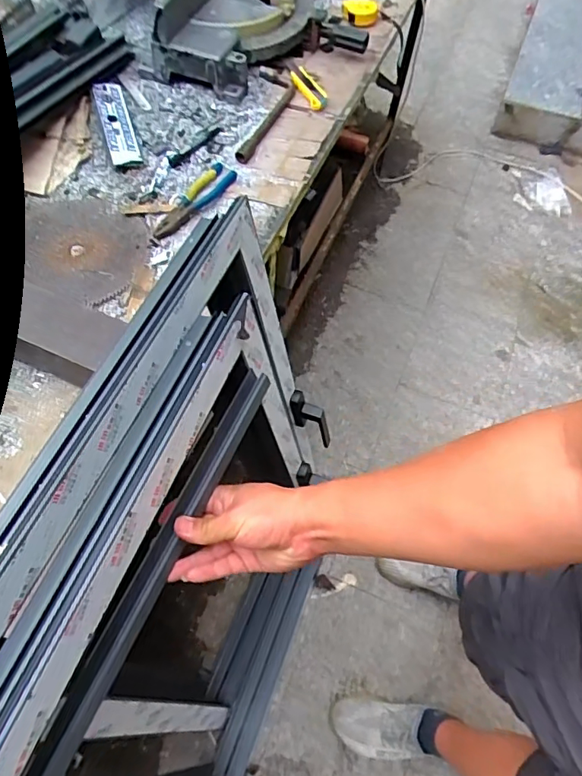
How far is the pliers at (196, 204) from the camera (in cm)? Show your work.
Opposite edges: (152, 238), (236, 172)
True size parallel to the image plane ~ 18.6 cm
Size in the image = sqrt((236 - 152)**2 + (238 - 172)**2) = 107 px
Focal length ~ 520 px
Distance = focal length * true size / size in the image = 520 * 18.6 / 107 = 90.4 cm
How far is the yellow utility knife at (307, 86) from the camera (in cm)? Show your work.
Opposite edges: (289, 61), (323, 109)
True size parallel to the image plane ~ 12.2 cm
Size in the image = sqrt((323 - 289)**2 + (109 - 61)**2) = 59 px
Distance = focal length * true size / size in the image = 520 * 12.2 / 59 = 107.5 cm
